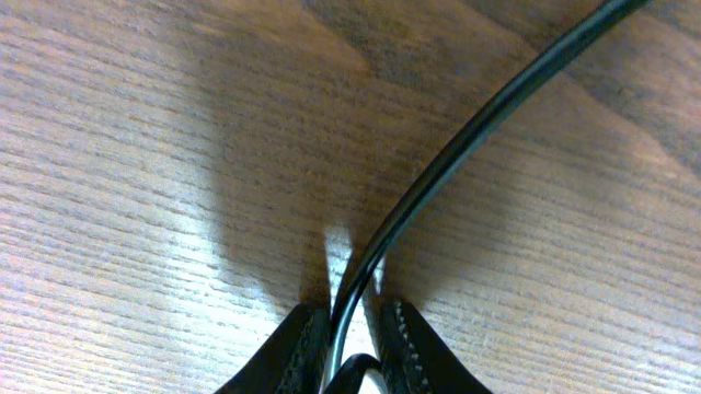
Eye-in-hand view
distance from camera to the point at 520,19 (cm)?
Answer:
about 6.6cm
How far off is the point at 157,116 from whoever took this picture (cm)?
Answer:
about 7.3cm
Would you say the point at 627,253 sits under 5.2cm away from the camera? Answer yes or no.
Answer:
no
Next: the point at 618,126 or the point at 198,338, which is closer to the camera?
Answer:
the point at 618,126
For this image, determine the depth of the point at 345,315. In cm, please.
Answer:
about 9.0cm
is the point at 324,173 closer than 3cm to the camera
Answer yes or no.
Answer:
no
